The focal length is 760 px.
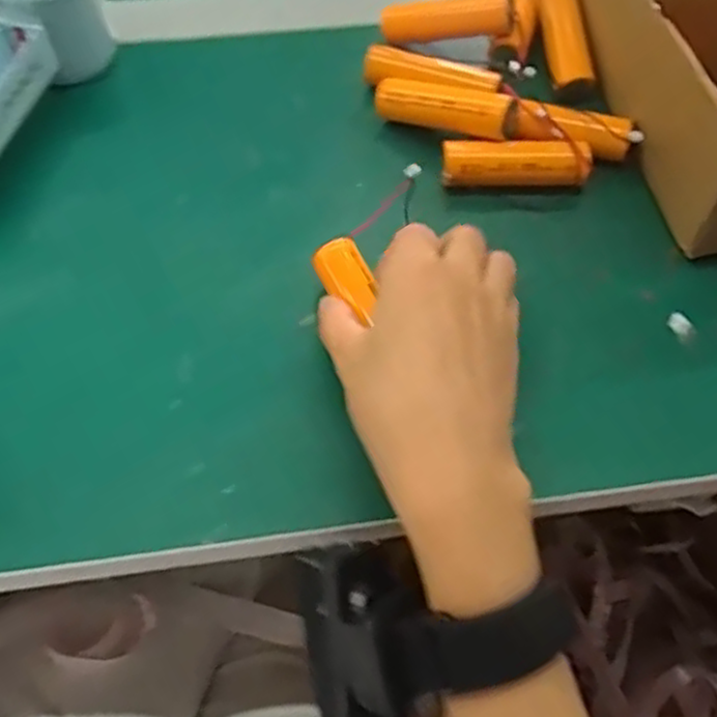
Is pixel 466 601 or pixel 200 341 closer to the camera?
pixel 466 601

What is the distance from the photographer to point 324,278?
33.4 centimetres

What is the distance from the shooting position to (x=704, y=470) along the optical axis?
313mm

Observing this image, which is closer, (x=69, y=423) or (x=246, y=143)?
(x=69, y=423)

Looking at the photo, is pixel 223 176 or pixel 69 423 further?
pixel 223 176

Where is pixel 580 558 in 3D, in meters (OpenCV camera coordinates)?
(0.233, 0.210, 0.795)

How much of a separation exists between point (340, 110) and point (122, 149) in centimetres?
11.6

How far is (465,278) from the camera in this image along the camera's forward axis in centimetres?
28.5

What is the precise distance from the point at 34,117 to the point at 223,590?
30.3cm

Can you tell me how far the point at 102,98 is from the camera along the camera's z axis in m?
0.419

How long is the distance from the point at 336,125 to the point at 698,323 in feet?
0.681

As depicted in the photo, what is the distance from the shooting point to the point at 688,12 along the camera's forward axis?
367mm

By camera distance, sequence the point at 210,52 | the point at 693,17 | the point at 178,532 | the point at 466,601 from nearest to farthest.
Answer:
the point at 466,601, the point at 178,532, the point at 693,17, the point at 210,52

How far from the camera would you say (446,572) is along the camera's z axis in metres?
0.245

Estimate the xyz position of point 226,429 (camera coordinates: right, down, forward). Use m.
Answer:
(-0.056, 0.030, 0.322)

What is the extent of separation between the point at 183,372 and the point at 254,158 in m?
0.125

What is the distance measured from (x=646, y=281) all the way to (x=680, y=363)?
0.044 metres

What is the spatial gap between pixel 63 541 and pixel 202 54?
0.281m

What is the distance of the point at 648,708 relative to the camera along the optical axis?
2.331 ft

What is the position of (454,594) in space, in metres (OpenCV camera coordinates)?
(0.031, 0.075, 0.243)

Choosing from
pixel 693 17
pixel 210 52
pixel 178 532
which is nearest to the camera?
pixel 178 532

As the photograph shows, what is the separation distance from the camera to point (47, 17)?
0.382 m

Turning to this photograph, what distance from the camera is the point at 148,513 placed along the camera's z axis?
30.2cm
